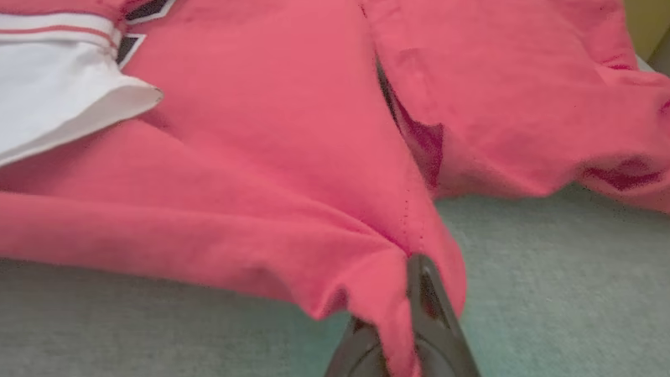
the surface at (x=661, y=272) distance from the cloth at (x=263, y=151): 16.7 cm
camera-nearest of the surface at (x=401, y=87) and the surface at (x=415, y=200): the surface at (x=415, y=200)
est. distance the surface at (x=106, y=164) to the surface at (x=401, y=87): 11.2 cm
proximity winner the surface at (x=106, y=231) vs the cloth at (x=263, y=151): the surface at (x=106, y=231)
nearer item, the surface at (x=554, y=201) vs the surface at (x=106, y=164): the surface at (x=106, y=164)
